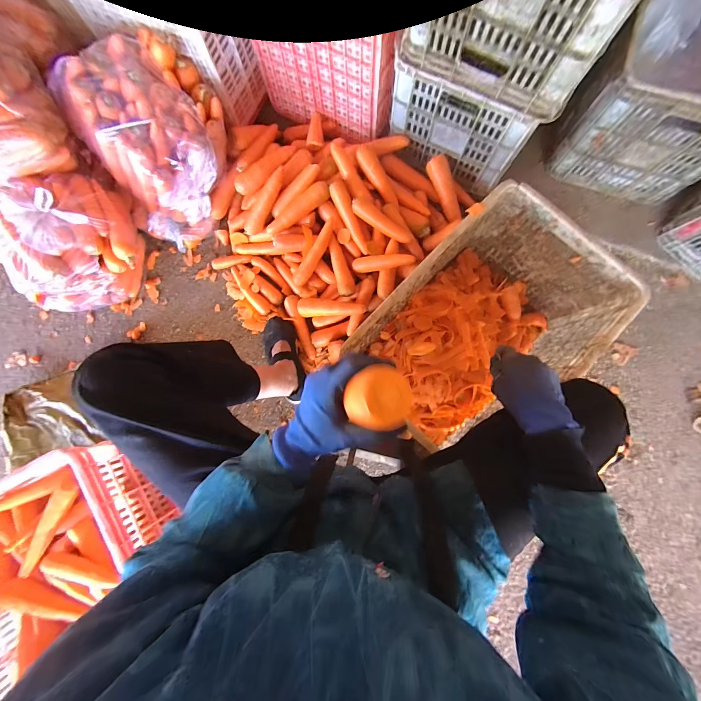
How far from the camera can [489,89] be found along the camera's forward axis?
23.92 inches

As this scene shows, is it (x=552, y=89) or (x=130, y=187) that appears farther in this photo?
(x=130, y=187)

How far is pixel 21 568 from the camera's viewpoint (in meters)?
0.616

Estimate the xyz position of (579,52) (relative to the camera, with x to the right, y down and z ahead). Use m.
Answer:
(0.371, -0.484, 0.497)

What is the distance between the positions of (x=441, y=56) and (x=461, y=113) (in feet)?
0.455

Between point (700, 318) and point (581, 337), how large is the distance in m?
0.539

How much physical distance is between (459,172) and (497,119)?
183 millimetres

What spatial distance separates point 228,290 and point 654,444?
4.066 ft

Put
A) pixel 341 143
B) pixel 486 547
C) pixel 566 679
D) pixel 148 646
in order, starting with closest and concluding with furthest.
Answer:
pixel 148 646
pixel 566 679
pixel 486 547
pixel 341 143

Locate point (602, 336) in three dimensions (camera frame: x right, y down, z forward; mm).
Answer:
(481, -27, 584)

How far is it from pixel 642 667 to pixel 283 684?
11.09 inches

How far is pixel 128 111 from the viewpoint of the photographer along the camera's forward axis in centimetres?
67.7

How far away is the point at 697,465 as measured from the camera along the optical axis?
792 mm

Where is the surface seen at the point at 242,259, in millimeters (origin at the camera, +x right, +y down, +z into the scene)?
(-317, -267, 897)

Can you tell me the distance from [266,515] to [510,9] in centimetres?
82.9

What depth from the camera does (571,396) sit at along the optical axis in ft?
1.742

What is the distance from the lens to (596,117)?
730mm

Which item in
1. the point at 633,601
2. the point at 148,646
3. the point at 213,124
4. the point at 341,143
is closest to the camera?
the point at 148,646

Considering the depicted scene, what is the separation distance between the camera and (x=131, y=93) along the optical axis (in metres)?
0.658

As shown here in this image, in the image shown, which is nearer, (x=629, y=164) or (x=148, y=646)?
(x=148, y=646)

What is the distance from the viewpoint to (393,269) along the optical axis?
80.4 cm

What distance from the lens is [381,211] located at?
820 mm

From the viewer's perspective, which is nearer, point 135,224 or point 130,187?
point 130,187
